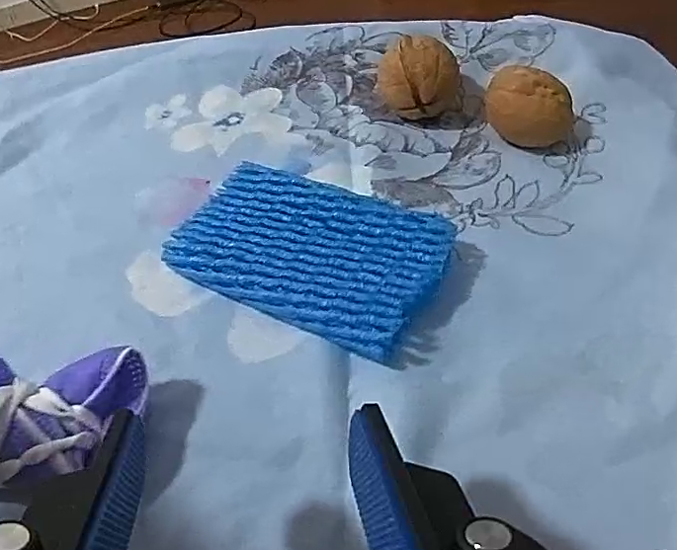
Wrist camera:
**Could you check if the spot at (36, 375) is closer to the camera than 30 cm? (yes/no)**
Yes

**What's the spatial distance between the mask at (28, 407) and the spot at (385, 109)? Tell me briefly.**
Around 19 cm, point to point.

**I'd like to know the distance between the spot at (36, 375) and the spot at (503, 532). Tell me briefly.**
Close to 16 cm.

